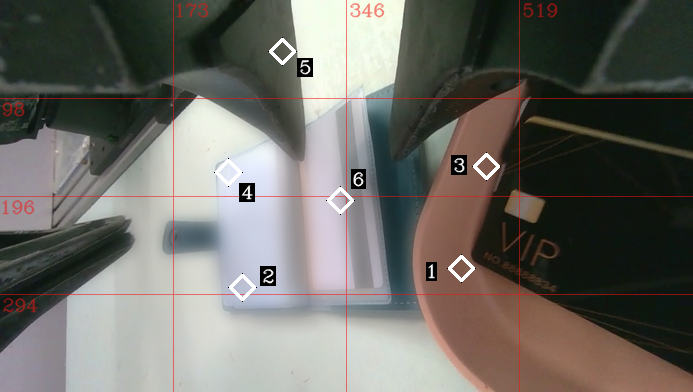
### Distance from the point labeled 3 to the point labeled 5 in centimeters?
8.0 centimetres

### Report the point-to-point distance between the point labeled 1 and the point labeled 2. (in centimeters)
13.9 centimetres

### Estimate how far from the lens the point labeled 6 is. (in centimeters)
16.6 centimetres

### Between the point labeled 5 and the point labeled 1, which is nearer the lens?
The point labeled 5

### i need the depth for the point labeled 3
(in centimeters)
12.6 centimetres

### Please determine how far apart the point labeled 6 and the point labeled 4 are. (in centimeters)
10.4 centimetres

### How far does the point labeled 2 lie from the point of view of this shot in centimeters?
21.4 centimetres

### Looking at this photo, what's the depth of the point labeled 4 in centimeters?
23.5 centimetres

